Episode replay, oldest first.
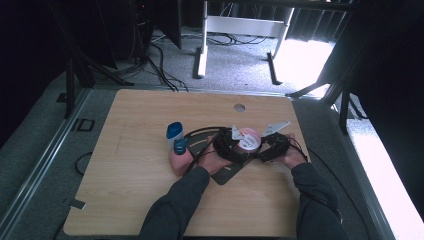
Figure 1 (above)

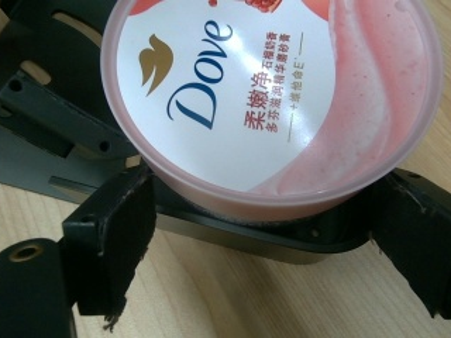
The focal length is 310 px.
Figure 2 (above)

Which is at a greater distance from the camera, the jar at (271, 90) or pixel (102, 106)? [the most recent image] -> Pixel (102, 106)
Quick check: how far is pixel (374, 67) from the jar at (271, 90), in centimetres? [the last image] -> 2.6 centimeters
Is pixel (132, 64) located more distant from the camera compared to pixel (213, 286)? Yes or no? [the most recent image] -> No
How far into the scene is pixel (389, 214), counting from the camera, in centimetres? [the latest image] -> 8.3 centimeters
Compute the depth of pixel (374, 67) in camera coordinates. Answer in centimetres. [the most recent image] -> 7.2 centimeters
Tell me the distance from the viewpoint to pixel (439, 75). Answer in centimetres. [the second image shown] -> 7.1 centimeters
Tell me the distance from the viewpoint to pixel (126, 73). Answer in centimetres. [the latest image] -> 8.1 centimeters
